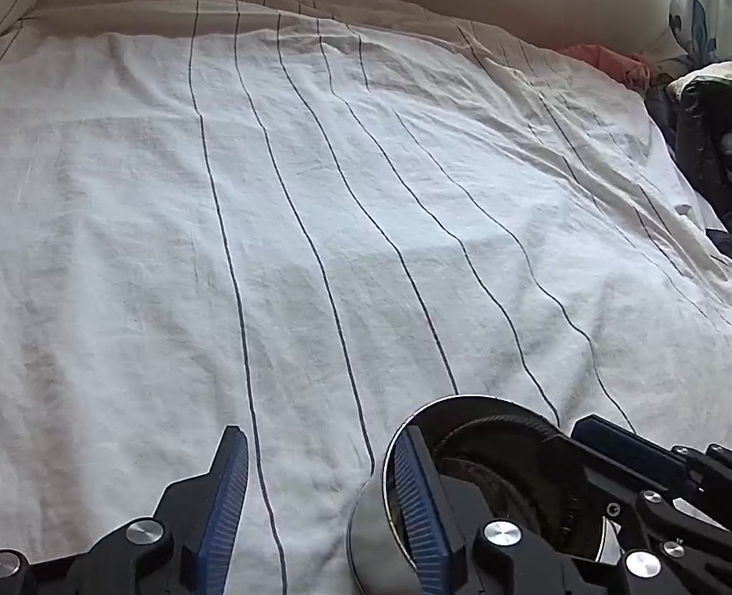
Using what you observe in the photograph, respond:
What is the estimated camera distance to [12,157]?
0.274 metres

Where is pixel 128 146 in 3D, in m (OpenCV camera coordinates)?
(-0.176, -0.116, 0.322)

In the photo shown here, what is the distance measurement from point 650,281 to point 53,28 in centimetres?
72.3

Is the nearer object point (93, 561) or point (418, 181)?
point (93, 561)

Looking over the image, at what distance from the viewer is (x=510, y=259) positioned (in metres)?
0.343

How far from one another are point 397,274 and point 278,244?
0.074 meters

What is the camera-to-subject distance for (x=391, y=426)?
8.90 inches

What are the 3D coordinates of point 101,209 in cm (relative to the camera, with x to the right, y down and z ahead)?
(-15.3, -5.3, 25.2)

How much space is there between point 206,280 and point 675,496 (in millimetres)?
237

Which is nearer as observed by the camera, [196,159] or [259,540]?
[259,540]

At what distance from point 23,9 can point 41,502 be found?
2.020ft

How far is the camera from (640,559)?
0.067 m

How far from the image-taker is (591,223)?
1.606ft

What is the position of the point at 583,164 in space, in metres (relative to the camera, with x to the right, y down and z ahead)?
(0.299, -0.181, 0.602)

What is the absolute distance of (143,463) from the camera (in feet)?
0.511

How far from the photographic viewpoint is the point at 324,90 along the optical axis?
494 millimetres

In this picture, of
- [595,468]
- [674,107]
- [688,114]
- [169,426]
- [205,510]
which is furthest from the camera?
[674,107]

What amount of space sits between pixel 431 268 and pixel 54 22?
0.550 m

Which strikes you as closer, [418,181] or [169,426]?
[169,426]

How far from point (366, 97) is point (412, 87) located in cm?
9.6

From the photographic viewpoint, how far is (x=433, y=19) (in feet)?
2.440

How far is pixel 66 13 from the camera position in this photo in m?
0.449

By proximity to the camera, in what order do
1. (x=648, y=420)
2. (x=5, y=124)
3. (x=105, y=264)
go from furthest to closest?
(x=5, y=124)
(x=648, y=420)
(x=105, y=264)
